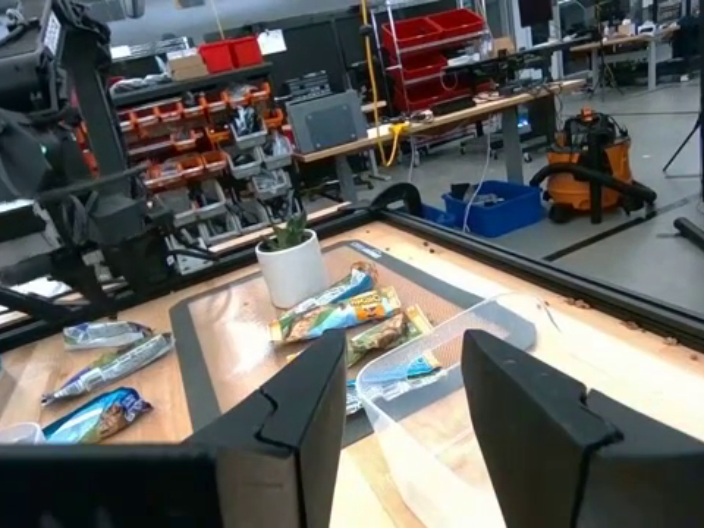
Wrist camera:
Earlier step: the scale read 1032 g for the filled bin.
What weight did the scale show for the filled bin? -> 1032 g
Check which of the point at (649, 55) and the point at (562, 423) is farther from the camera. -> The point at (649, 55) is deeper.
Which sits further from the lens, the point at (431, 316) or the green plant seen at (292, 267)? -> That's the green plant seen at (292, 267).
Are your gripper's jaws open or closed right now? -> The jaws are open, with a gap between them.
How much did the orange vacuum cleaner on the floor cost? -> I can't tell its price from the photo.
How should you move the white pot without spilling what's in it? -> Keep it upright and move slowly.
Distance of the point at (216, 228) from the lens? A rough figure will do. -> 233cm from the camera.
